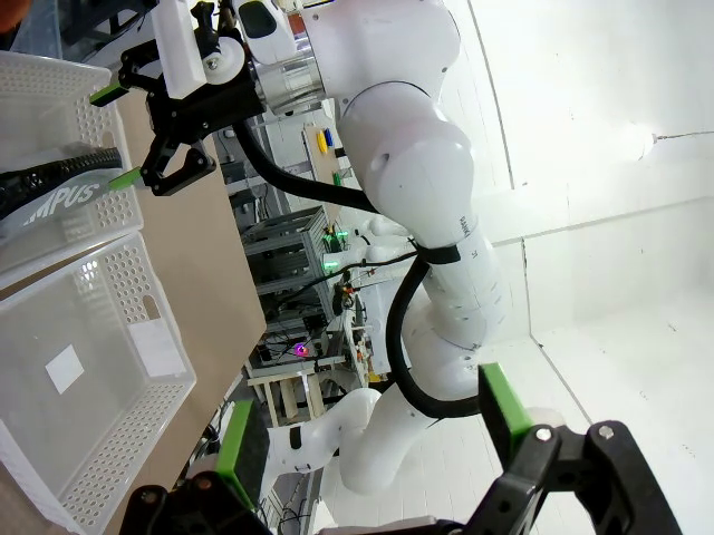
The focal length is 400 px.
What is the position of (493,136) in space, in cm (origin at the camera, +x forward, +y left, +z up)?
(365.6, -141.4, 137.7)

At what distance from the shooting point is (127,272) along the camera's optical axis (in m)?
0.45

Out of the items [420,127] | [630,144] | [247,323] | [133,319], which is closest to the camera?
[420,127]

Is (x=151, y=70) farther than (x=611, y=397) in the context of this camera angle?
No

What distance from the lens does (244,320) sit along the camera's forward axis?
907mm

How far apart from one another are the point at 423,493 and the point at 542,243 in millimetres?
2813

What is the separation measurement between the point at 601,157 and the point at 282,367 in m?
3.90

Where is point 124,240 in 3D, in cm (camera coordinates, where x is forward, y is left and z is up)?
(43.8, 27.4, 4.4)

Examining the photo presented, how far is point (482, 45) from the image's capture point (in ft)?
10.89

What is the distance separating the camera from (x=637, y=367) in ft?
10.90

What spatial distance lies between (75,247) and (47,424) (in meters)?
0.19

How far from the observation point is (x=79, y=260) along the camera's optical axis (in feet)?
1.30

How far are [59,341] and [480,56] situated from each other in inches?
158.55

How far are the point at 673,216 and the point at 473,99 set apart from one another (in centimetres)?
290.4

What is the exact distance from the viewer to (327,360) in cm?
349.8

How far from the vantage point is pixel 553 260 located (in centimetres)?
408.1

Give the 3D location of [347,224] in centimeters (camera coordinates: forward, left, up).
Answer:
(357.2, 2.2, 46.0)

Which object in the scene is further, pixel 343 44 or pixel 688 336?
pixel 688 336

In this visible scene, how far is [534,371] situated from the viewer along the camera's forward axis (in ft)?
12.80

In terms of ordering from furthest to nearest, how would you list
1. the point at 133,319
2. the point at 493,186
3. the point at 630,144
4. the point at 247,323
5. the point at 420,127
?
1. the point at 493,186
2. the point at 630,144
3. the point at 247,323
4. the point at 133,319
5. the point at 420,127

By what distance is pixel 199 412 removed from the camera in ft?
2.09

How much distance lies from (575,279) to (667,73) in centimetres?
275.6

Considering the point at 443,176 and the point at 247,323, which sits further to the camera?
the point at 247,323
